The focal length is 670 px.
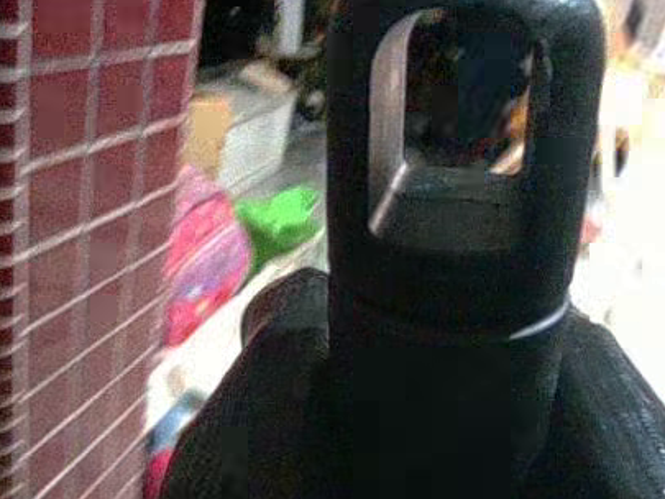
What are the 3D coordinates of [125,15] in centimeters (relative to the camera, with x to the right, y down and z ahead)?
(-11.1, -12.6, 36.3)

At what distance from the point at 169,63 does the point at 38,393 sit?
219 mm

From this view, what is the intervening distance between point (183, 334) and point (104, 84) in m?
0.44

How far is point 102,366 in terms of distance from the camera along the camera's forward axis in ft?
1.57

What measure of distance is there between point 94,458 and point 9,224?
0.840 feet

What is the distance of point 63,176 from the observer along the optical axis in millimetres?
360

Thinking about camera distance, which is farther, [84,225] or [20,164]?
[84,225]

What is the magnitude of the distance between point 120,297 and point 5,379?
0.336ft

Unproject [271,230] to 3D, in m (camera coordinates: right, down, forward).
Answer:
(-0.083, -0.026, 0.923)

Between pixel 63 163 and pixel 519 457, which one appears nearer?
pixel 519 457

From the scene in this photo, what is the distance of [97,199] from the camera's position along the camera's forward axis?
39.9cm

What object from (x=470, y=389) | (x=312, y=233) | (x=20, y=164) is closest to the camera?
(x=470, y=389)

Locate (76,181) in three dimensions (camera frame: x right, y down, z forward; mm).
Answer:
(-141, -38, 372)

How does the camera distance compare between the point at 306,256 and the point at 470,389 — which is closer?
the point at 470,389

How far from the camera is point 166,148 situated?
1.493 ft

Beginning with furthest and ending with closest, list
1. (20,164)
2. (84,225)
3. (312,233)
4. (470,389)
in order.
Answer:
(312,233) → (84,225) → (20,164) → (470,389)

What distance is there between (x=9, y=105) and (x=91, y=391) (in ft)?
0.77

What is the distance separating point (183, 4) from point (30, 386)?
24.9 cm

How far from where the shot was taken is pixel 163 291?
53.1cm

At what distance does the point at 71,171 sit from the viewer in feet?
1.20

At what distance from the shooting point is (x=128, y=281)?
0.47 meters

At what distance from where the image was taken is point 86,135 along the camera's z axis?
368 millimetres

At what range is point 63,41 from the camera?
1.065ft
